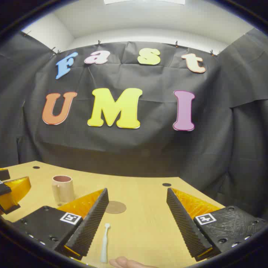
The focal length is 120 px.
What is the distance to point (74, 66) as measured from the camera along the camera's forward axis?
0.854 meters

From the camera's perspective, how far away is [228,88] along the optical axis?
0.658 meters

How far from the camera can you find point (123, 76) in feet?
2.704

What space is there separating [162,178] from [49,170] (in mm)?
760

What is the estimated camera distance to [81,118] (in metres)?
0.768

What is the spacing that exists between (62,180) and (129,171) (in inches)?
18.01

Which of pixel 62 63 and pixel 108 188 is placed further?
pixel 62 63

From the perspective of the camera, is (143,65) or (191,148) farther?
(143,65)

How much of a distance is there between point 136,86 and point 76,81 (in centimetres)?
51.8

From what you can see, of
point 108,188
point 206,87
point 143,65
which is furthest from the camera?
point 143,65

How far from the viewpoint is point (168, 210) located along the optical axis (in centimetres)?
33.2

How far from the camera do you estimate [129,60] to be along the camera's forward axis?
2.757 ft

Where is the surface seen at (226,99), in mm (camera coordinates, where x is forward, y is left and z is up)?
(667, -694, 306)

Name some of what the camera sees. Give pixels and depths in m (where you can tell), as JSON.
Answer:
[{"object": "cup", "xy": [62, 189], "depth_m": 0.311}, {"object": "round brown coaster", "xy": [115, 207], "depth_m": 0.350}, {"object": "pale toothbrush", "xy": [104, 242]}]

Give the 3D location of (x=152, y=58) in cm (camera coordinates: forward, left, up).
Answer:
(82.3, -14.7, 73.4)

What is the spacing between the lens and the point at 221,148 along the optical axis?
0.664 meters

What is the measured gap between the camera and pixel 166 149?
0.735 metres

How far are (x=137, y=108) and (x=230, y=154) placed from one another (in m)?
0.785
